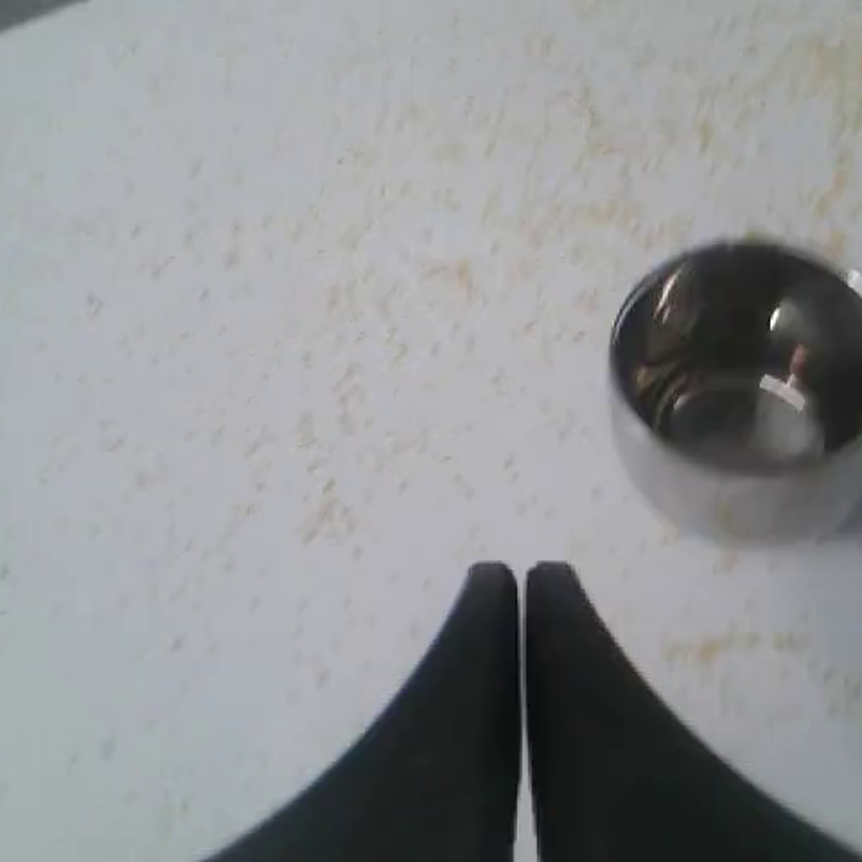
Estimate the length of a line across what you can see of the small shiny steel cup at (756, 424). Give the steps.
Real span ~ 7.9 cm
Opposite edges: (756, 241), (756, 543)
Span in the image = 543 - 241 = 302 px
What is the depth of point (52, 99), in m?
0.42
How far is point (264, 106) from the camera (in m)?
0.39
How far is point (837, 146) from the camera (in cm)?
31.5
